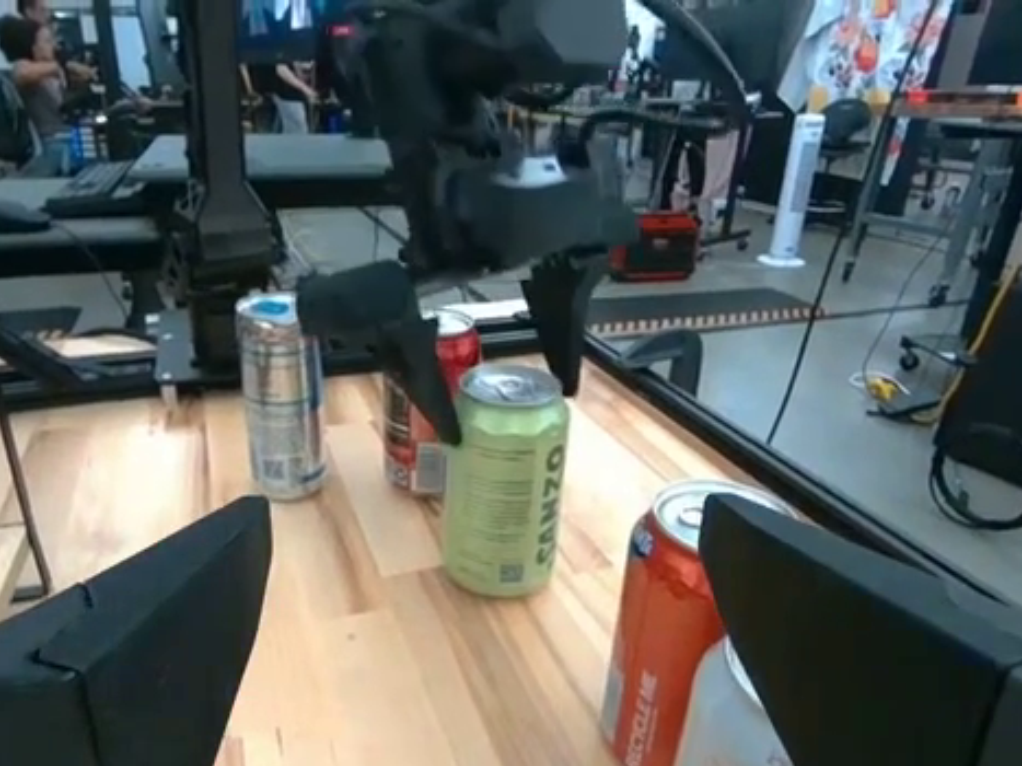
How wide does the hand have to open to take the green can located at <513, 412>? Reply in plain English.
About 6.0 cm across.
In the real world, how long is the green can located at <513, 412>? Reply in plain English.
It's about 12.7 cm long.
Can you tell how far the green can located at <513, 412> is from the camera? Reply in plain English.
Looks like 35.8 cm.
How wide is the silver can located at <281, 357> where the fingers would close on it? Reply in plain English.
roughly 5.0 cm
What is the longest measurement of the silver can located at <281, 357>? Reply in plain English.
It's about 13.8 cm long.
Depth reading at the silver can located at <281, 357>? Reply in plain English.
Maybe 45.1 cm.
